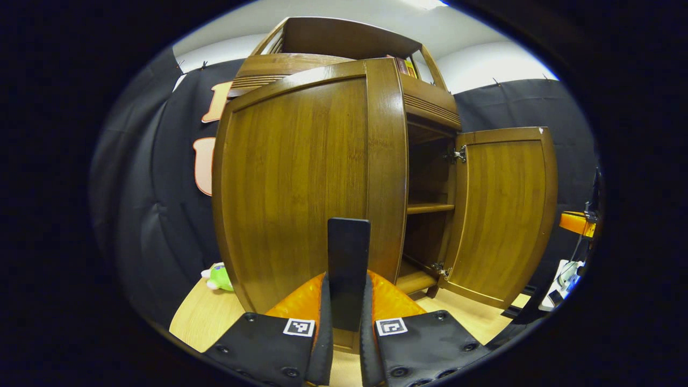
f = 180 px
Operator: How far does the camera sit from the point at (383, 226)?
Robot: 13.4 cm.
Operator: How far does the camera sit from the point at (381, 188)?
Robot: 13.3 cm.
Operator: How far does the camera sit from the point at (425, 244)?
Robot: 44.9 cm.
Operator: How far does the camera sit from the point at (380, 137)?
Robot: 13.0 cm.
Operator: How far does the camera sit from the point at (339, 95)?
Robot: 13.7 cm.
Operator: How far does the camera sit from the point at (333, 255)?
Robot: 11.0 cm.
